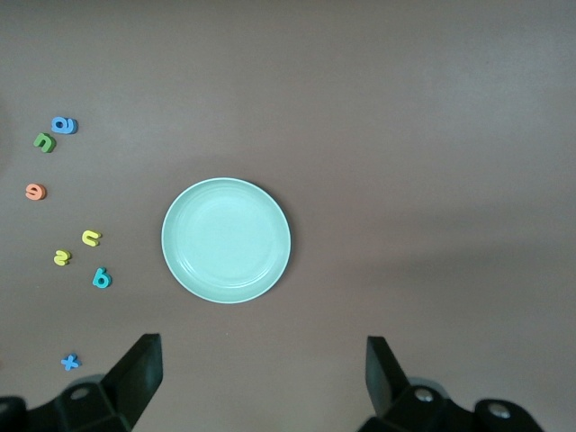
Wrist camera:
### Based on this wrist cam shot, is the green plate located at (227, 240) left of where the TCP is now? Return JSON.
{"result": true}

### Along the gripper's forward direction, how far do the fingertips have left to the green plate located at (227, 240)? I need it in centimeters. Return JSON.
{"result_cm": 39.2}

